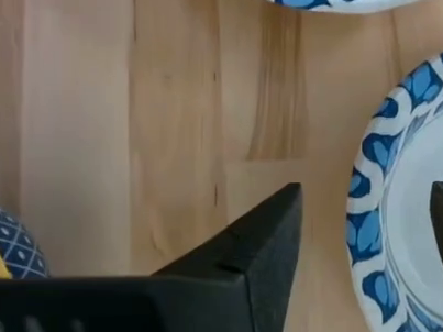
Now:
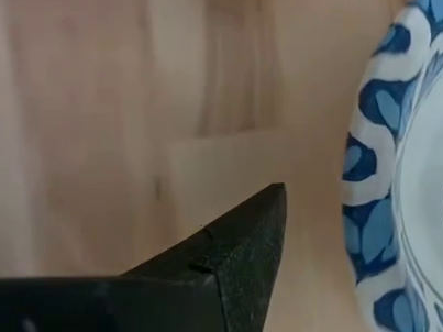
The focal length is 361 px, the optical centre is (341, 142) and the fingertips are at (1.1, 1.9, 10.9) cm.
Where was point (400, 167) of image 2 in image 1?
[387, 191]
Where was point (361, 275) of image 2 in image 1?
[355, 259]
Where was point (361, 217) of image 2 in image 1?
[358, 221]
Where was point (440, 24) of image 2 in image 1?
[418, 99]
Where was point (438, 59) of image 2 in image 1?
[417, 121]
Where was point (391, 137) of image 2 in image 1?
[381, 171]
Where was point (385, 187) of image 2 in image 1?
[375, 203]
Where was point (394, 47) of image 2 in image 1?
[387, 113]
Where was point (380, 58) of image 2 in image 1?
[378, 120]
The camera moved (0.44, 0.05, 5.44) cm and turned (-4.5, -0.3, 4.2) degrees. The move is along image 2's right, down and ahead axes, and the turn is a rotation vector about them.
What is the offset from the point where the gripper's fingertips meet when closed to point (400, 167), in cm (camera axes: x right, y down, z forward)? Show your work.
In image 1: (387, 191)
Lens distortion: small
Corrected for the turn = (387, 191) rotated by (4.5, 0.3, -4.2) degrees = (391, 159)
Parallax in x = 391 - 400 = -9 px, too small to triangulate
Depth by eye ≈ 14.5 cm
Right of the camera = (x - centre x) × depth / focal length = (400 - 341) × 14.5 / 361 = 2.4 cm
Down from the camera = (y - centre y) × depth / focal length = (167 - 142) × 14.5 / 361 = 1.0 cm
From the fingertips = (right, down, depth) - fingertips = (2.4, 1.0, 14.5) - (1.1, 1.9, 10.9) = (1.3, -0.9, 3.6) cm
Is that point where the fingertips would close? no
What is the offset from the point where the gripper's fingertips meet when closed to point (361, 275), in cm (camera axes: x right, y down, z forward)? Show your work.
In image 1: (355, 259)
Lens distortion: small
Corrected for the turn = (355, 259) rotated by (4.5, 0.3, -4.2) degrees = (364, 227)
Parallax in y = 227 - 275 = -48 px
Pixels from centre = 227 - 142 = 85 px
Depth = (focal length × move down - pixels from centre × move ahead) / parallax = (361 × 0.05 - 85 × 5.44) / (-48) = (18.05 - 462.4) / (-48) = -444.35 / (-48) = 9.3 cm
Right of the camera = (x - centre x) × depth / focal length = (361 - 341) × 9.3 / 361 = 0.5 cm
Down from the camera = (y - centre y) × depth / focal length = (275 - 142) × 9.3 / 361 = 3.4 cm
From the fingertips = (right, down, depth) - fingertips = (0.5, 3.4, 9.3) - (1.1, 1.9, 10.9) = (-0.6, 1.5, -1.6) cm
Is that point where the fingertips would close? yes
